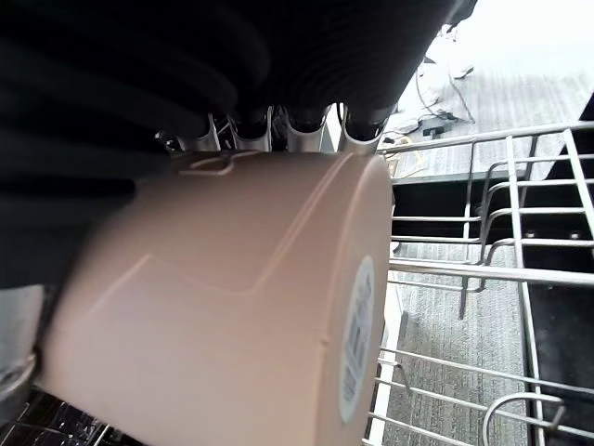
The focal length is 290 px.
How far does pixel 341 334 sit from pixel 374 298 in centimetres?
3.4

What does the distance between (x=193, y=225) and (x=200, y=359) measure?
28 mm

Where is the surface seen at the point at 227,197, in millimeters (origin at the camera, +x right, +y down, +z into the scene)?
(-13, -10, 69)

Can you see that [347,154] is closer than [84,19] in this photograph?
No

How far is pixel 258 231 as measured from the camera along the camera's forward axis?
6.3 cm

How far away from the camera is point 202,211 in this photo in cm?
6.7

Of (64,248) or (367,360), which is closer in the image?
(64,248)

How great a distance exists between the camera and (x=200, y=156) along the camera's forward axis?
82mm

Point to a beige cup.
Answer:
[233, 308]

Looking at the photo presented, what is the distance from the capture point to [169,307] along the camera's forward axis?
60 millimetres

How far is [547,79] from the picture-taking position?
3.359 ft

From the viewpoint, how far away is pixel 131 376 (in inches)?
2.40

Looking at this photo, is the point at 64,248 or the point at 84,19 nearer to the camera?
the point at 84,19

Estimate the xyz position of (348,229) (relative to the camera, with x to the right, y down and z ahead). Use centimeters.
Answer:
(1.4, -0.2, 6.2)

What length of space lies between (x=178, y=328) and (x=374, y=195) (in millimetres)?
58

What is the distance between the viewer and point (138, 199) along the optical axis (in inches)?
2.83

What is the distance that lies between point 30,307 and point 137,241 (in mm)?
25

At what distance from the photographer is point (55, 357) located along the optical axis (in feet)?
0.217
